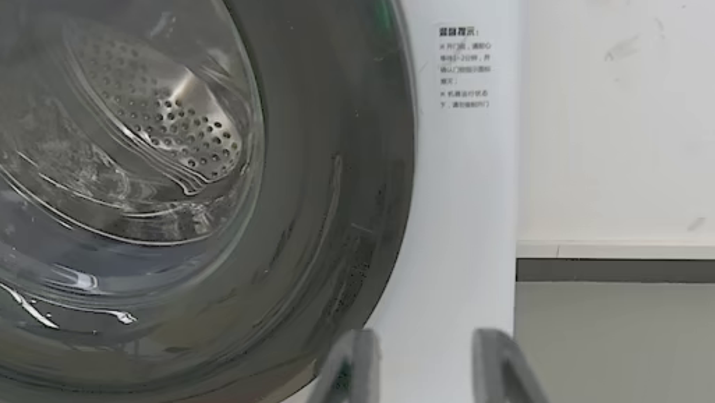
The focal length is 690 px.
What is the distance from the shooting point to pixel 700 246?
1.018 meters

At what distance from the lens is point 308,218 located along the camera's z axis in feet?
1.420

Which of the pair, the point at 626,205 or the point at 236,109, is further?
the point at 626,205

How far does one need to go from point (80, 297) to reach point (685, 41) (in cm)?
80.0

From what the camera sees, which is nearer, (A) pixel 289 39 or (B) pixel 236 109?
(A) pixel 289 39

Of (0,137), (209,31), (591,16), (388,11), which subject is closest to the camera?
(388,11)

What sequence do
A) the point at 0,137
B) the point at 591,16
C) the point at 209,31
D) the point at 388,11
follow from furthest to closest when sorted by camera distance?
1. the point at 591,16
2. the point at 0,137
3. the point at 209,31
4. the point at 388,11

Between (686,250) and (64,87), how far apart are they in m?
0.876

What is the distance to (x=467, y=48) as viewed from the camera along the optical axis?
1.324ft

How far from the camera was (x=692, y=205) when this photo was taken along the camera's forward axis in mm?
1002

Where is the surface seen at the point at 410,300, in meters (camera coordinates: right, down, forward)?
(0.035, 0.069, 0.479)

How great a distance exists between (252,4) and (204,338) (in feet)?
0.741

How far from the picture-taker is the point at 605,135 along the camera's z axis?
987 mm

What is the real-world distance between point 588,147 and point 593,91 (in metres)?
0.079

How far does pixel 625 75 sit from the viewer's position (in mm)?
952

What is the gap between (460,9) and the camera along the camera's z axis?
396mm

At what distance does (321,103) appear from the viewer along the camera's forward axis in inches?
15.72

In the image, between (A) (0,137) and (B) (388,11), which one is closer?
(B) (388,11)

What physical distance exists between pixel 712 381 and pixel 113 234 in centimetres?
74.1

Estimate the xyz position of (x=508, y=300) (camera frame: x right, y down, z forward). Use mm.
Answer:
(102, 67, 466)

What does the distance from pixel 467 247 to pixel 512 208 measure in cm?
3.9

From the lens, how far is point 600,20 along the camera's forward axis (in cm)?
93.2

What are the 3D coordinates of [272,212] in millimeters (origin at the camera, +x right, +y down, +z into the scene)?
(-55, 8, 448)
